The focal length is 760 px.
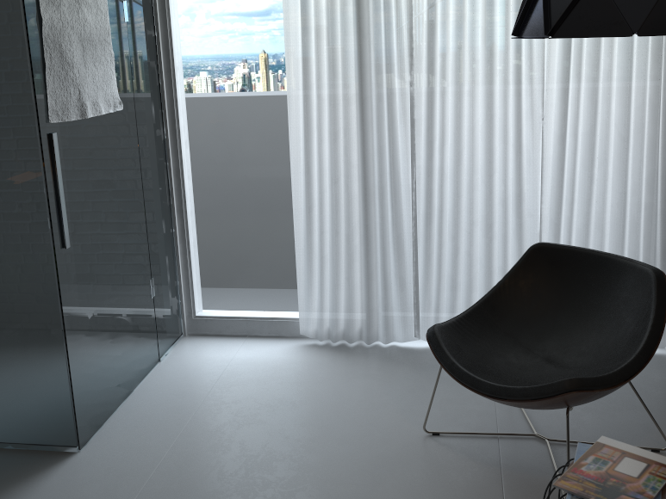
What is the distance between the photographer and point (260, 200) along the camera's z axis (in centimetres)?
400

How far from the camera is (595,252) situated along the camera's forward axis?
3093 millimetres

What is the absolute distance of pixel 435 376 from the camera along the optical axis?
361 cm

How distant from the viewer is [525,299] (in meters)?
3.21

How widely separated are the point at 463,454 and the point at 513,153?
1.45m

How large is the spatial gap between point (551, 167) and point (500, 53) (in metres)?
0.60

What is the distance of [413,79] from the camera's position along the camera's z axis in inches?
140

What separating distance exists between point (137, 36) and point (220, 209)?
0.99 m

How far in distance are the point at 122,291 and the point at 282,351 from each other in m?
0.92

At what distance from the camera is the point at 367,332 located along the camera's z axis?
3948 millimetres

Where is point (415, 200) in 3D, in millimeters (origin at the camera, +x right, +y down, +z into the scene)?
(407, -245, 3736)

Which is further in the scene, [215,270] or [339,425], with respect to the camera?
[215,270]

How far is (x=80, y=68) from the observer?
3.00 meters

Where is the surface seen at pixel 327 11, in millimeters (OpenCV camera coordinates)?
(-24, -1119, 3517)

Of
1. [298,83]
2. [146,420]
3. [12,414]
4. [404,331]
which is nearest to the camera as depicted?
[12,414]

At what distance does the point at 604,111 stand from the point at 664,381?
1.26 metres

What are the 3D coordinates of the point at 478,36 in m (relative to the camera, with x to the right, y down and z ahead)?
(0.68, -1.00, 3.50)

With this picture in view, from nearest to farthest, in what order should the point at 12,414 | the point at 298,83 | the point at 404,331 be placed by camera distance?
the point at 12,414 < the point at 298,83 < the point at 404,331

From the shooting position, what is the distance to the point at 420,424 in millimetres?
3190

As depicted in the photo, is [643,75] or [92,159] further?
[643,75]

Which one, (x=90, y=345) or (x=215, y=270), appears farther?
(x=215, y=270)

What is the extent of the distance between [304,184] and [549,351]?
146 centimetres

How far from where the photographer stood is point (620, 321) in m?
2.93
